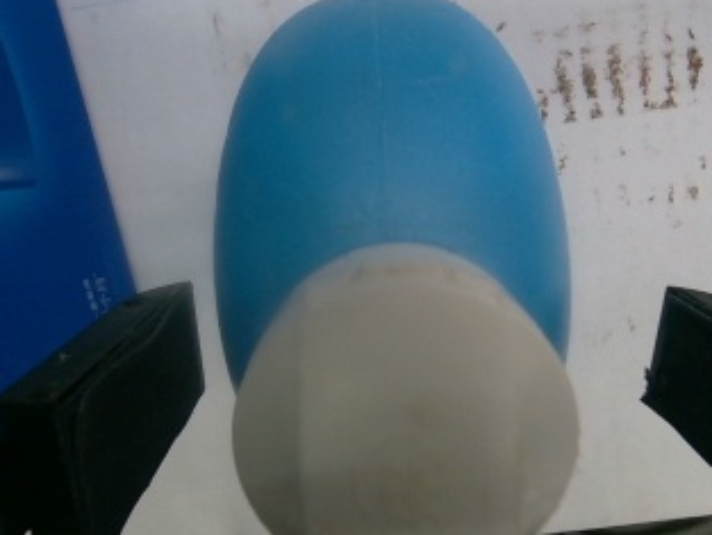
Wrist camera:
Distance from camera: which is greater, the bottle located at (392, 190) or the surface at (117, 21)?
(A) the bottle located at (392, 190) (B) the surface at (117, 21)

(B)

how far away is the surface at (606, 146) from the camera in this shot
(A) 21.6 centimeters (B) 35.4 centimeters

(A)

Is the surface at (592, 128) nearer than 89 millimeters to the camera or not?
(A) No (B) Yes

(A)

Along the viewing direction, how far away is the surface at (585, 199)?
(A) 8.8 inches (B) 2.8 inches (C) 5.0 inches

(A)

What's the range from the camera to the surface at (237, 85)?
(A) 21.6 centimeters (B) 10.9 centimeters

(A)

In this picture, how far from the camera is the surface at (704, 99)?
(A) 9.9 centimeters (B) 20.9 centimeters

(B)

